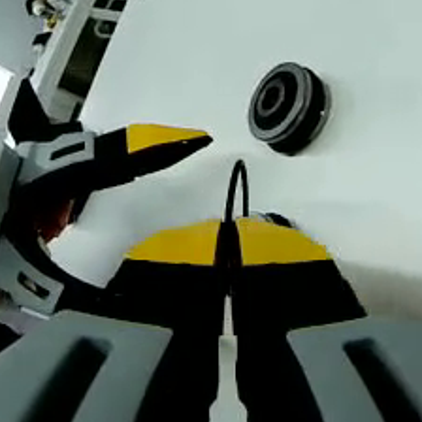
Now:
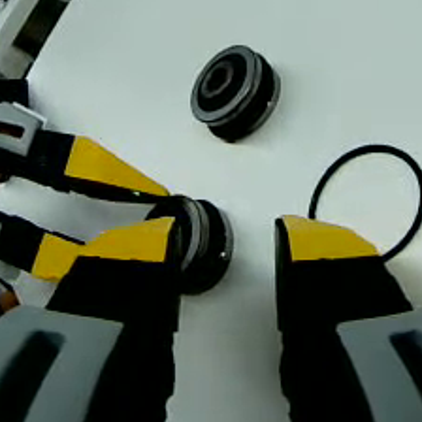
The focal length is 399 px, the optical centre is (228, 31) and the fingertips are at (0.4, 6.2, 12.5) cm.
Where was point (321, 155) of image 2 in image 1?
[379, 163]
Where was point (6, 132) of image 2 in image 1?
[70, 152]
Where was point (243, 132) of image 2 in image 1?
[302, 144]
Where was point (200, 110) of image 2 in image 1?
[258, 129]
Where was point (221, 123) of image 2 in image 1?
[280, 139]
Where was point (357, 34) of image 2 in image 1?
[396, 38]
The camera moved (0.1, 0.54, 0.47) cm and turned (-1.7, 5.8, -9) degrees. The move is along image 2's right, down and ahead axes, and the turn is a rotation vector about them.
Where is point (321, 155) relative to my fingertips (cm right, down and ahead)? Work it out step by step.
Same point in image 1: (379, 163)
Lens distortion: too large to triangulate
Depth ≈ 14.5 cm
Right of the camera ≈ 3.6 cm
Down from the camera ≈ 4.8 cm
From the fingertips = (right, down, depth) - fingertips = (3.6, 4.8, 14.5) - (0.4, 6.2, 12.5) = (3.2, -1.4, 2.0) cm
Between the fingers? no
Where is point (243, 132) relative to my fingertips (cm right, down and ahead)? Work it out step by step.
Same point in image 1: (302, 144)
Lens distortion: small
Corrected for the turn = (302, 144) rotated by (1.7, -5.8, 9) degrees = (243, 137)
Disparity in y = 137 - 132 = 5 px, too small to triangulate
Depth ≈ 17.8 cm
Right of the camera ≈ 0.7 cm
Down from the camera ≈ 4.7 cm
From the fingertips = (right, down, depth) - fingertips = (0.7, 4.7, 17.8) - (0.4, 6.2, 12.5) = (0.3, -1.5, 5.3) cm
Between the fingers? no
